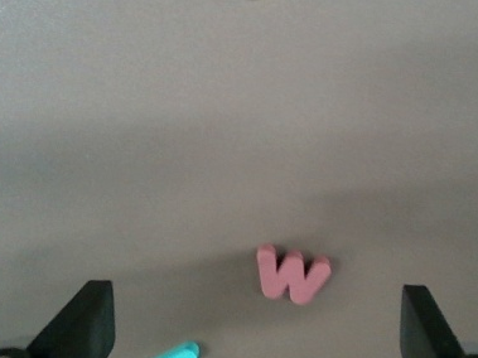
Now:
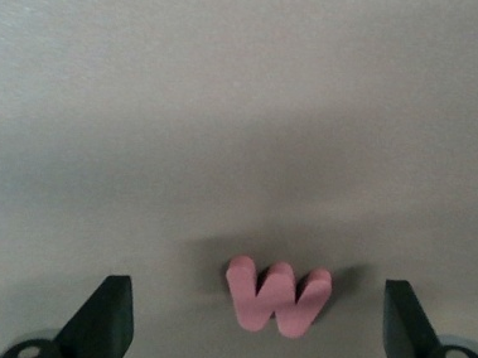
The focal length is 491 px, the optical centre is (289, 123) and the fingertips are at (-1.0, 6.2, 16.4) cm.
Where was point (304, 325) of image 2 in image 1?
[310, 296]
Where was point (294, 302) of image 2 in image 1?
[303, 279]
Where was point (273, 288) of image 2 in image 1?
[288, 268]
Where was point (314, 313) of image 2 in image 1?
[318, 287]
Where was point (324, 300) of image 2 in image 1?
[326, 278]
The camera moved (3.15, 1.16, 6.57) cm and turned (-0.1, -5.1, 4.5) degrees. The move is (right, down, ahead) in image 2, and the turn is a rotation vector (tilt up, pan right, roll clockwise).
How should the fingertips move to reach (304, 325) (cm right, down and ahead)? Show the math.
Same point in image 1: (310, 296)
Lens distortion: small
Without the rotation = (310, 296) rotated by (0.1, 5.1, -4.5) degrees = (368, 293)
Disparity in x = 368 − 304 = 64 px
Pixels from centre = 368 − 289 = 79 px
Depth = (focal length × move right − pixels from centre × move ahead) / disparity = (491 × 3.15 − 79 × 6.57) / 64 = (1546.65 − 519.03) / 64 = 1027.62 / 64 = 16.1 cm
Right of the camera = (x − centre x) × depth / focal length = (304 − 289) × 16.1 / 491 = 0.5 cm
Down from the camera = (y − centre y) × depth / focal length = (325 − 123) × 16.1 / 491 = 6.6 cm
Offset = (right, down, depth) − fingertips = (0.5, 6.6, 16.1) − (-1.0, 6.2, 16.4) = (1.5, 0.4, -0.3) cm
Between the fingers? yes
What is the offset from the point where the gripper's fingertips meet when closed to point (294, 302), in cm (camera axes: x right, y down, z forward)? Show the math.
Same point in image 1: (303, 279)
Lens distortion: small
Without the rotation = (303, 279) rotated by (0.1, 5.1, -4.5) degrees = (359, 276)
Disparity in x = 359 − 294 = 65 px
Pixels from centre = 359 − 289 = 70 px
Depth = (focal length × move right − pixels from centre × move ahead) / disparity = (491 × 3.15 − 70 × 6.57) / 65 = (1546.65 − 459.9) / 65 = 1086.75 / 65 = 16.7 cm
Right of the camera = (x − centre x) × depth / focal length = (294 − 289) × 16.7 / 491 = 0.2 cm
Down from the camera = (y − centre y) × depth / focal length = (302 − 123) × 16.7 / 491 = 6.1 cm
Offset = (right, down, depth) − fingertips = (0.2, 6.1, 16.7) − (-1.0, 6.2, 16.4) = (1.2, -0.1, 0.3) cm
Between the fingers? yes
